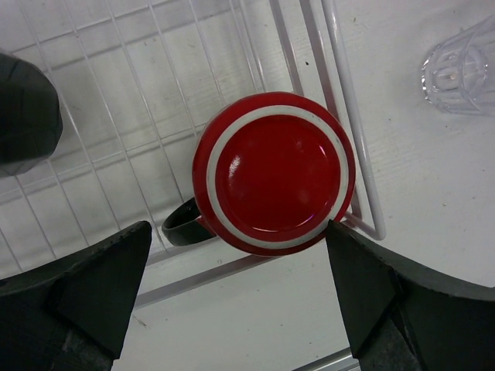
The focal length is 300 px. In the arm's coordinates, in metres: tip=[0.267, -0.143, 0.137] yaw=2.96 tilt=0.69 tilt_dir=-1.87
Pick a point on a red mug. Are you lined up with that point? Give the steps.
Red mug: at (274, 174)
Spot straight below the gripper: (235, 237)
Gap right in the picture ≈ 0.018 m
Gap up in the picture ≈ 0.032 m
Picture right, in the arm's axes = (cos(yaw), sin(yaw)) = (cos(2.96), sin(2.96)) = (-0.984, 0.181)
Picture up, in the arm's axes = (-sin(yaw), cos(yaw)) = (-0.181, -0.984)
Move = gap right * picture right + gap up * picture up = 0.018 * (-0.984, 0.181) + 0.032 * (-0.181, -0.984) = (-0.024, -0.028) m
Goal = tip + move = (0.267, -0.143) + (-0.024, -0.028) = (0.243, -0.171) m
Length of the move = sqrt((-0.024)^2 + (-0.028)^2) = 0.037 m
Lined up (within 0.02 m)? 0.037 >= 0.02, so no
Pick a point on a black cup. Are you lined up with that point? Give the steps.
Black cup: at (27, 112)
Spot straight below the gripper: (235, 237)
Gap right in the picture ≈ -0.117 m
Gap up in the picture ≈ 0.062 m
Picture right, in the arm's axes = (cos(yaw), sin(yaw)) = (cos(2.96), sin(2.96)) = (-0.984, 0.181)
Picture up, in the arm's axes = (-sin(yaw), cos(yaw)) = (-0.181, -0.984)
Move = gap right * picture right + gap up * picture up = -0.117 * (-0.984, 0.181) + 0.062 * (-0.181, -0.984) = (0.104, -0.082) m
Goal = tip + move = (0.267, -0.143) + (0.104, -0.082) = (0.371, -0.225) m
Length of the move = sqrt(0.104^2 + (-0.082)^2) = 0.132 m
Lined up (within 0.02 m)? 0.132 >= 0.02, so no
